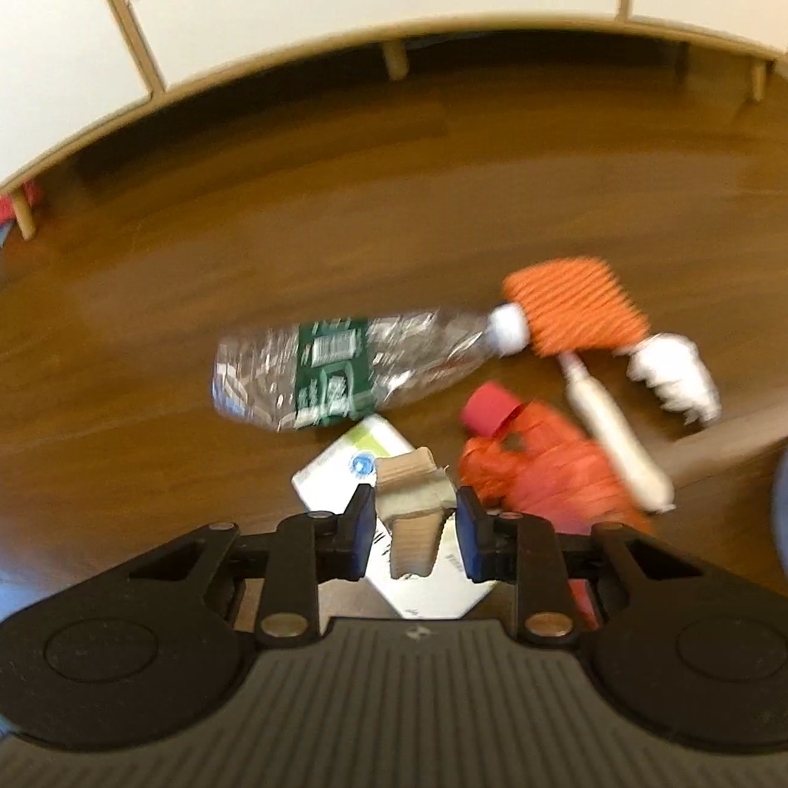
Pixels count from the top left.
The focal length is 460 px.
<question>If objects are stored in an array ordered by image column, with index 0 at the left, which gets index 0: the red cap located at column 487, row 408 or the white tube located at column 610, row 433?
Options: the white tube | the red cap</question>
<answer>the red cap</answer>
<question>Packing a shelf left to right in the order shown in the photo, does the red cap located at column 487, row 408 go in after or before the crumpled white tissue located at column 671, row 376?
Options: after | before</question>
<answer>before</answer>
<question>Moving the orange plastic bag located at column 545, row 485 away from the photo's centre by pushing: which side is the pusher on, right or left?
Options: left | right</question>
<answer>left</answer>
